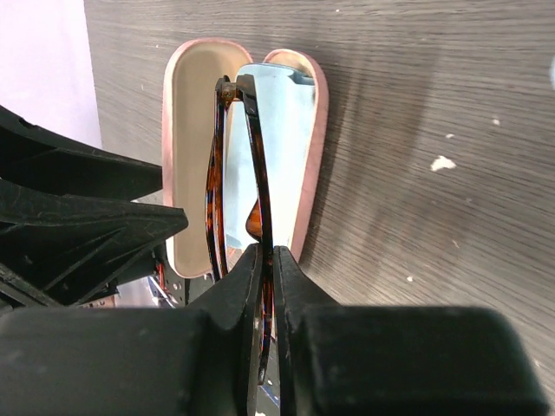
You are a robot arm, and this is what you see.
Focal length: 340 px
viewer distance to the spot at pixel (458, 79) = 14.0 centimeters
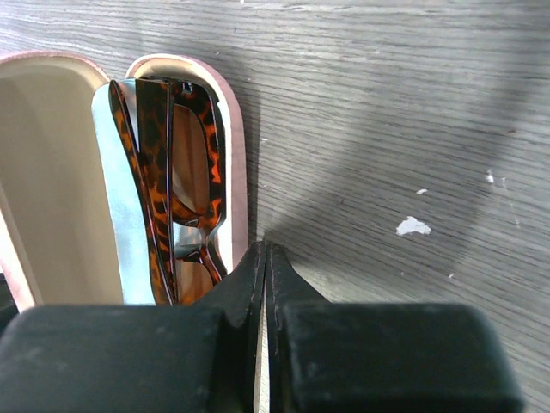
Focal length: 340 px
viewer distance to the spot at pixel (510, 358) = 10.6 centimeters
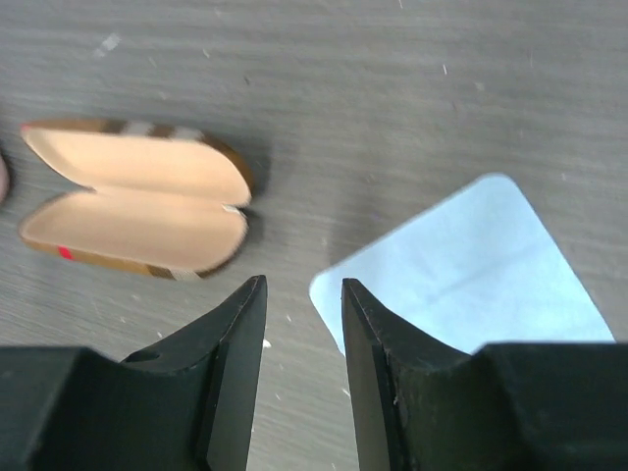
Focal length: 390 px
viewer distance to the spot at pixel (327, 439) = 25.2 centimeters
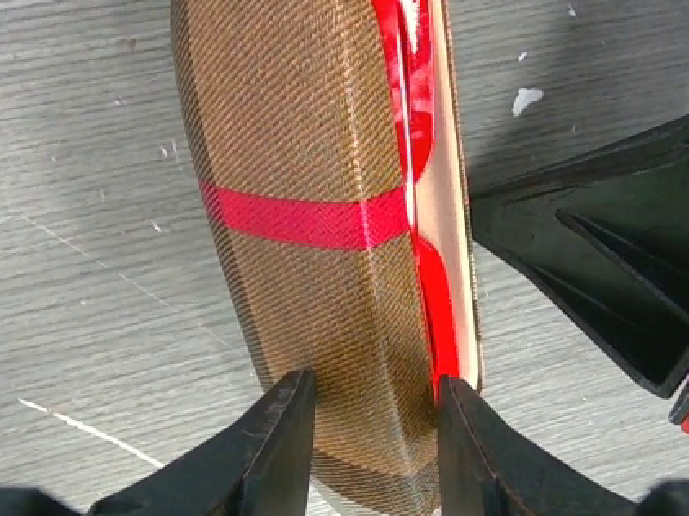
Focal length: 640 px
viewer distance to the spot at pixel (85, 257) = 19.1 centimeters
